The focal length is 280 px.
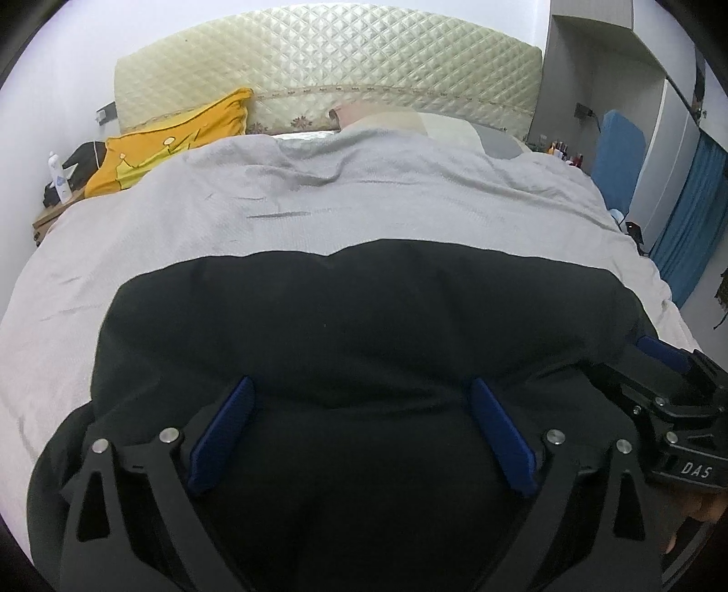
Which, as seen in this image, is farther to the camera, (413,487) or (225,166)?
(225,166)

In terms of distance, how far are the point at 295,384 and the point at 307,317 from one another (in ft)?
0.10

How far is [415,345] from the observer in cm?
11.6

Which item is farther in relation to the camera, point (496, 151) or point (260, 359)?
point (496, 151)

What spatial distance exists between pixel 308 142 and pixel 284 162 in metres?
0.07

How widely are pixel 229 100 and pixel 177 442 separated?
947mm

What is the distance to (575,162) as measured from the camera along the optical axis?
905mm

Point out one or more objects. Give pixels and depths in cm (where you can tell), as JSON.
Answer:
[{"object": "quilted headboard", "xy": [328, 59], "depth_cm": 66.7}, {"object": "bed", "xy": [319, 205], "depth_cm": 44.5}, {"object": "yellow pillow", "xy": [173, 141], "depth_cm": 60.6}, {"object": "black garment", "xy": [364, 319], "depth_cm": 11.8}, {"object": "bedside table", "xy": [55, 214]}, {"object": "blue curtain", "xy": [692, 219]}]

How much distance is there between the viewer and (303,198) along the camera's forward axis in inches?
17.84

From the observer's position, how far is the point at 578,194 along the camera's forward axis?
550 mm

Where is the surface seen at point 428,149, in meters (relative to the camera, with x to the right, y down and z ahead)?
(0.147, -0.320, 0.526)

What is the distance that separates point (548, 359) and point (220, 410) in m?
0.14

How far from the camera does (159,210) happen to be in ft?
1.24

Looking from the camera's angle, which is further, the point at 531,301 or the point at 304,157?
the point at 304,157

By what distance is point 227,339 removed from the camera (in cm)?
11.7

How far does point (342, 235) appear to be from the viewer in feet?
1.32

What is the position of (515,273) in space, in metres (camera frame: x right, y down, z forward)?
(0.081, -0.013, 0.129)

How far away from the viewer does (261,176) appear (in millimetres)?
440
